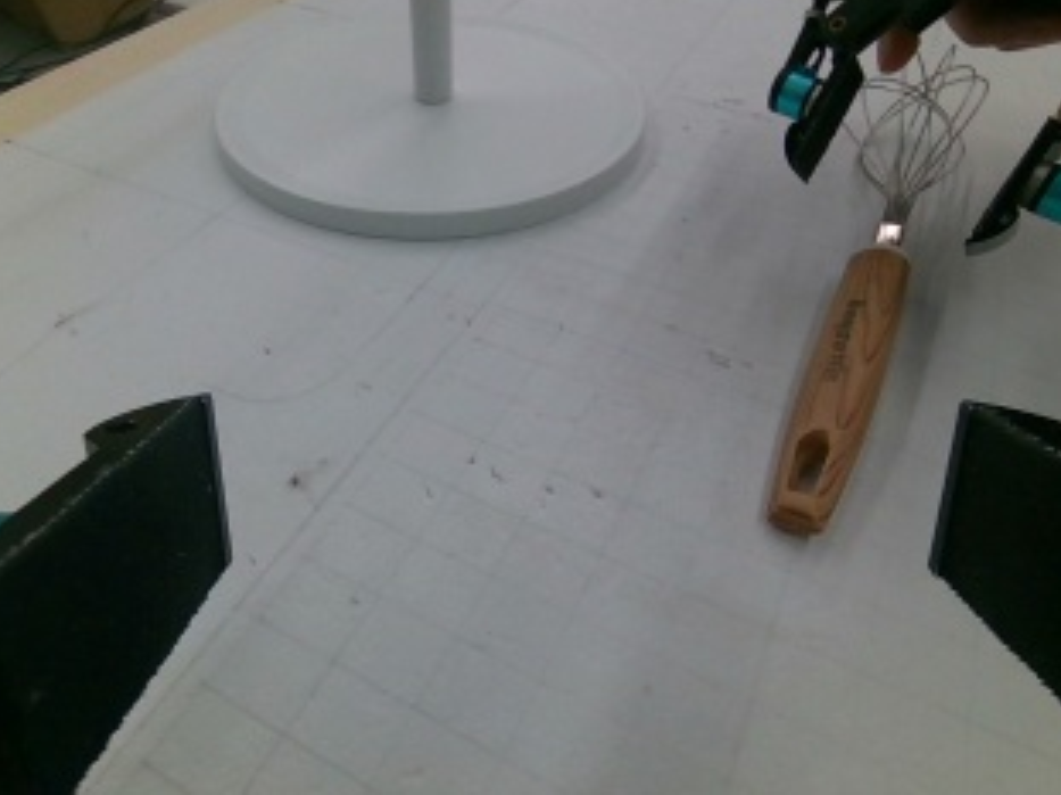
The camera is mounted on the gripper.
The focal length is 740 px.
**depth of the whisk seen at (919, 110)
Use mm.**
Approximately 394 millimetres

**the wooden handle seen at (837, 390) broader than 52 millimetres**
No

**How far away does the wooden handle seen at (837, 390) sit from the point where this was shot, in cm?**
Approximately 22.5 centimetres

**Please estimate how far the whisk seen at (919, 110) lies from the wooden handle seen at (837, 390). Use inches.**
Approximately 10.0 inches

